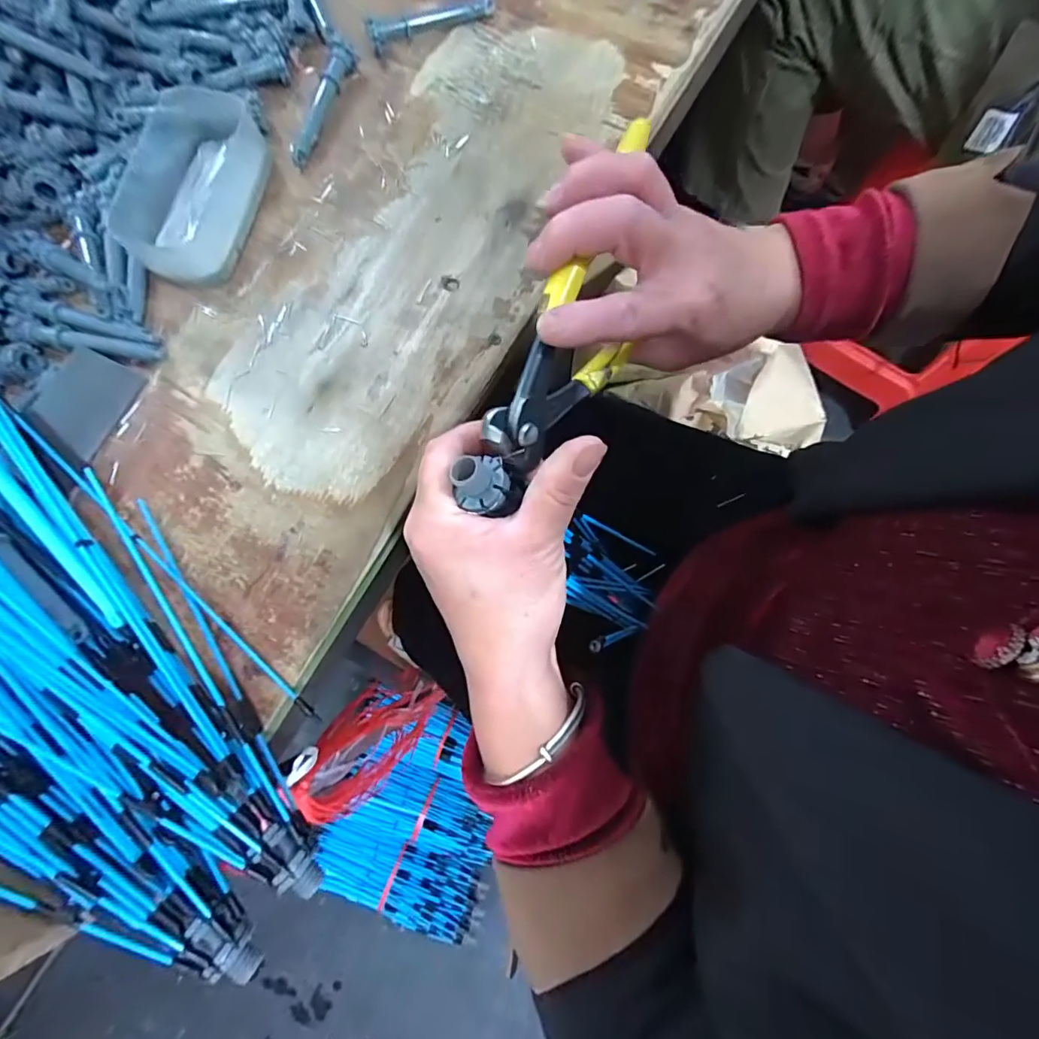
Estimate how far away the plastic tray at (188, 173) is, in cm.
33.4
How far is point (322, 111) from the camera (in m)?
0.344
